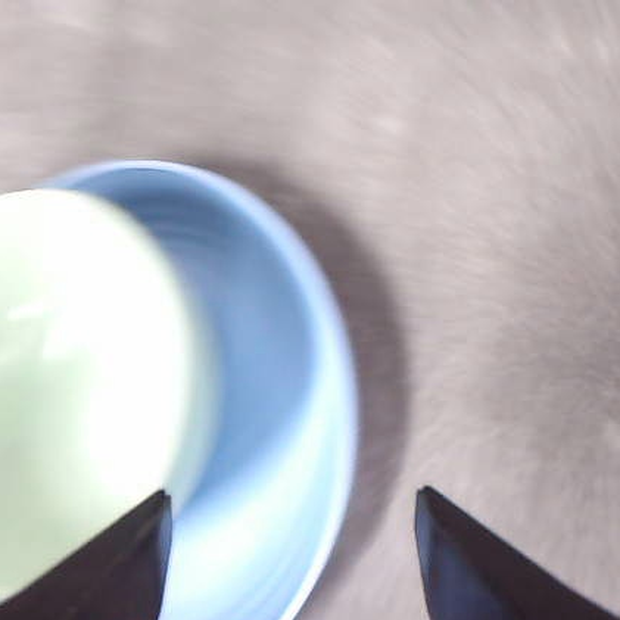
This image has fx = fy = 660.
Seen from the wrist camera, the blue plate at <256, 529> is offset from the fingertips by 12 mm to the left.
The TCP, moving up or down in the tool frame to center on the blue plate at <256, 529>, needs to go 67 mm down.
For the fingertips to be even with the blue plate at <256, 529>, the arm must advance 85 mm.
